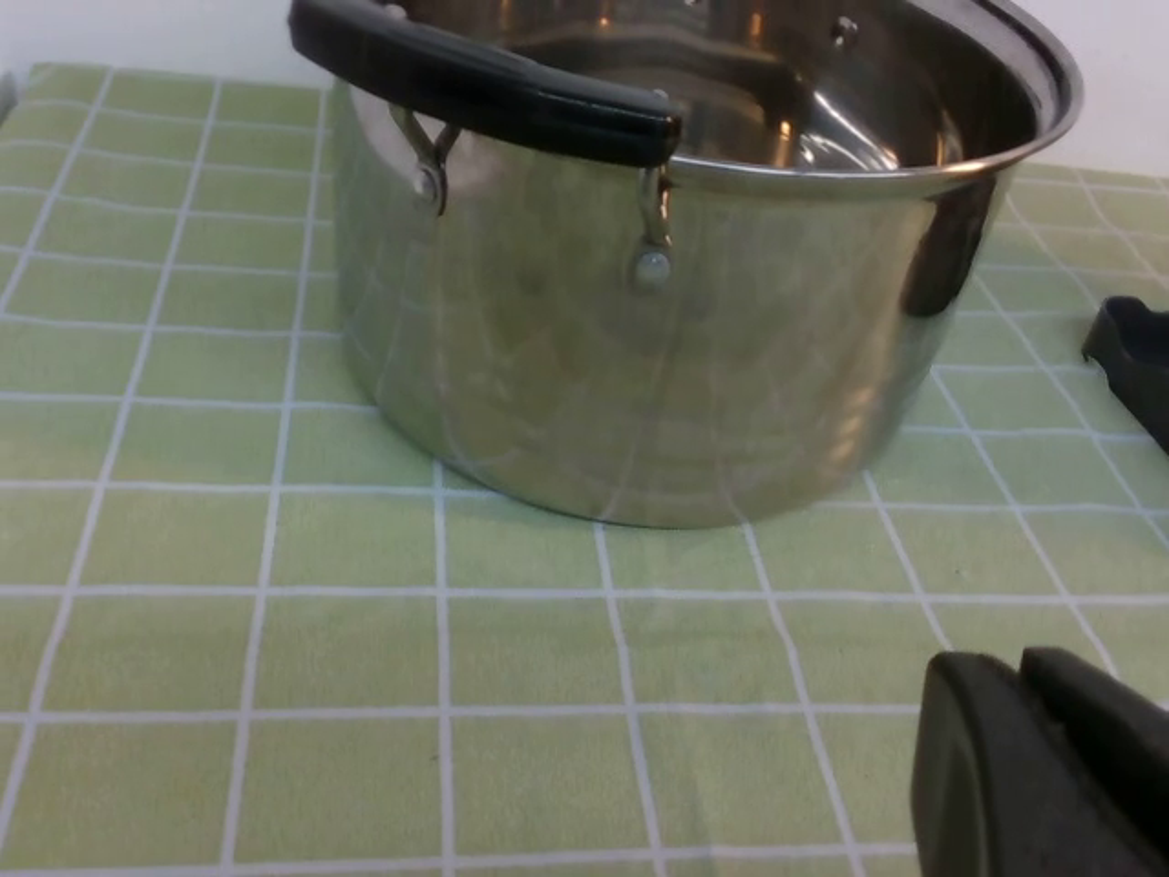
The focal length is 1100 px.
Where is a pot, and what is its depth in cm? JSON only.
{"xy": [676, 311], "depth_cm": 28.0}
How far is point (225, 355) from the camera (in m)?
0.387
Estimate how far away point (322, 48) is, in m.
0.219
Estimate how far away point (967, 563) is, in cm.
35.8
